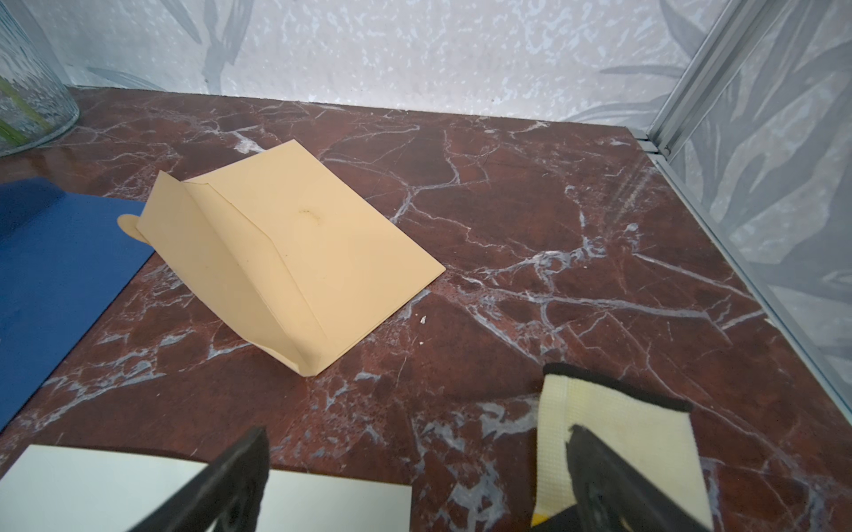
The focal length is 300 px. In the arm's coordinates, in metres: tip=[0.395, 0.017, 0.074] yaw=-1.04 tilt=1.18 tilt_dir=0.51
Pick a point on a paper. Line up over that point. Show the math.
Paper: pixel (69, 490)
Going straight down, the gripper lands at: (411, 476)
Error right in the image ≈ -0.154 m
Error up in the image ≈ -0.008 m
Image right, in the arm's axes = (cos(yaw), sin(yaw)) = (cos(-1.04), sin(-1.04)) = (0.506, -0.862)
Image up, in the arm's axes = (-sin(yaw), cos(yaw)) = (0.862, 0.506)
Move = error right × image right + error up × image up = -0.154 × (0.506, -0.862) + (-0.008) × (0.862, 0.506) = (-0.085, 0.129) m
Goal = tip + move = (0.395, 0.017) + (-0.085, 0.129) = (0.310, 0.146) m
Distance to move = √((-0.085)² + 0.129²) = 0.154 m
Lined up to begin with (within 0.02 m)? 0.154 ≥ 0.02, so no
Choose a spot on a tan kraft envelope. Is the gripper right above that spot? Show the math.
Tan kraft envelope: pixel (282, 250)
Going straight down, the gripper lands at: (411, 476)
Error right in the image ≈ -0.098 m
Error up in the image ≈ 0.131 m
Image right, in the arm's axes = (cos(yaw), sin(yaw)) = (cos(-1.04), sin(-1.04)) = (0.506, -0.862)
Image up, in the arm's axes = (-sin(yaw), cos(yaw)) = (0.862, 0.506)
Move = error right × image right + error up × image up = -0.098 × (0.506, -0.862) + 0.131 × (0.862, 0.506) = (0.063, 0.151) m
Goal = tip + move = (0.395, 0.017) + (0.063, 0.151) = (0.458, 0.168) m
Distance to move = √(0.063² + 0.151²) = 0.164 m
Lined up (within 0.02 m)? 0.164 ≥ 0.02, so no
